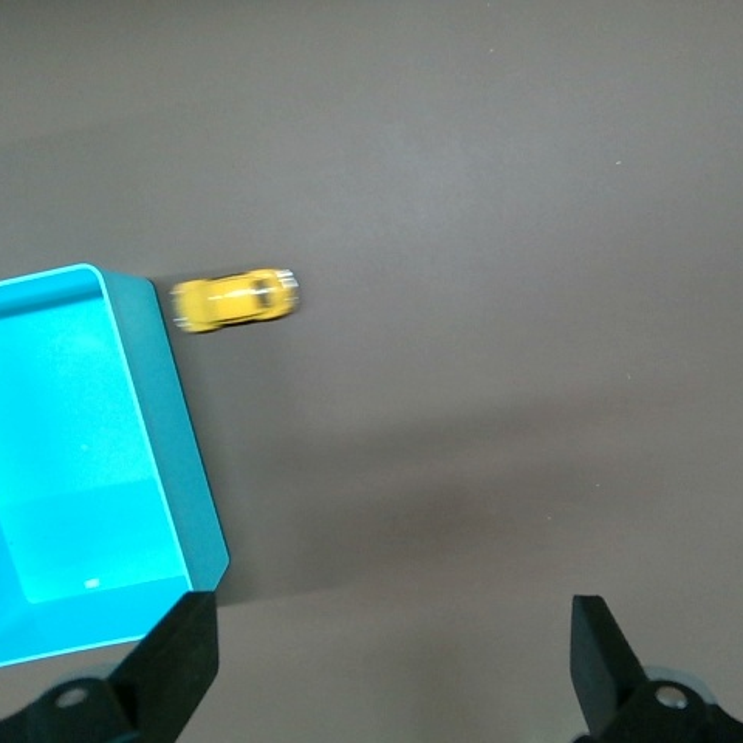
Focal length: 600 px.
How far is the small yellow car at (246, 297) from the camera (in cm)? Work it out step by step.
Real span ≈ 11.5 cm
Edges: (175, 310), (298, 288)
Apparent span = √((298 - 175)² + (310 - 288)²) = 125 px
Depth = focal length × real span / apparent span = 600 × 11.5 / 125 = 55.2 cm
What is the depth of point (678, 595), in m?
0.613
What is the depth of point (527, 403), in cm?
58.3
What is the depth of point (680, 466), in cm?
59.0
